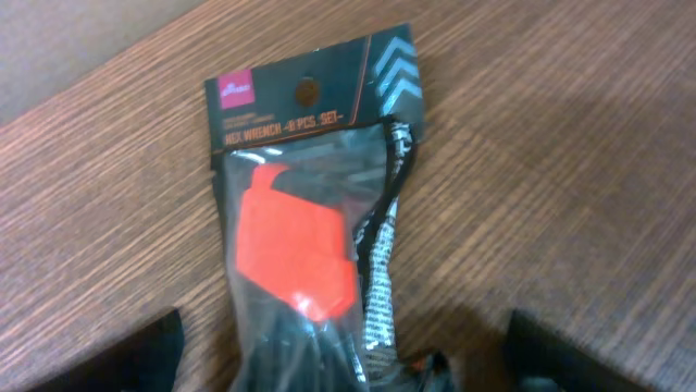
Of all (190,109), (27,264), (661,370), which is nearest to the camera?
(661,370)

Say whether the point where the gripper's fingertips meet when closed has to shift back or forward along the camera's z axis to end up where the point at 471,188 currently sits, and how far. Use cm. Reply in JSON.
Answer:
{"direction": "forward", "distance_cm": 3.5}

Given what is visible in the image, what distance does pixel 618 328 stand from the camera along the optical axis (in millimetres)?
104

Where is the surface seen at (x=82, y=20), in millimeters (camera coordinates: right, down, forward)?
(-120, -80, 160)

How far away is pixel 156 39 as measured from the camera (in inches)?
7.27

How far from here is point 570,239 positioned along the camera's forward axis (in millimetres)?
117

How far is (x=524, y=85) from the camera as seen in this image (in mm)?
151

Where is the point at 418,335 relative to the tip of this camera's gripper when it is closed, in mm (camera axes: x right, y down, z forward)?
(22, 8, 12)

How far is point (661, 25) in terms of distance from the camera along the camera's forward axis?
0.531ft

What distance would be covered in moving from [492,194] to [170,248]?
0.388 ft

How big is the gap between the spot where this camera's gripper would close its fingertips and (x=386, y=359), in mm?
18

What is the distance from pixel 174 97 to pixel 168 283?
8.9 centimetres

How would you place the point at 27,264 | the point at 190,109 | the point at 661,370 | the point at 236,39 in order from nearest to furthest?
the point at 661,370, the point at 27,264, the point at 190,109, the point at 236,39

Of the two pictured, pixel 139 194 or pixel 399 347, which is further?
pixel 139 194

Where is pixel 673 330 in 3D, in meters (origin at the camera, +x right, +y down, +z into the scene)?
(0.096, 0.040, 0.102)

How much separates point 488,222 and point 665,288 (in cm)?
5.4

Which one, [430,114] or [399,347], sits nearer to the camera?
[399,347]

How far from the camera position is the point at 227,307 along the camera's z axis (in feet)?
0.377

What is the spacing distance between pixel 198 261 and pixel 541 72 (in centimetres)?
16.1

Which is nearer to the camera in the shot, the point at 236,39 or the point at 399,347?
the point at 399,347

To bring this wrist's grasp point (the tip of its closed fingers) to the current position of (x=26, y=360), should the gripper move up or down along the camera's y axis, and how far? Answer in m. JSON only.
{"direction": "down", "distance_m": 0.018}

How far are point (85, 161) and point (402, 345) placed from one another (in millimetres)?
148

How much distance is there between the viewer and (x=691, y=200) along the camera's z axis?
0.121 m

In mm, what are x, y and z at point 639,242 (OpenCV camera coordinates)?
(97, 16, 115)

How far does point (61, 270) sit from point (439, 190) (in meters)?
0.140

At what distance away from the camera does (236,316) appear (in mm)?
110

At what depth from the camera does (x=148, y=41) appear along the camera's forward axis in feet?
0.606
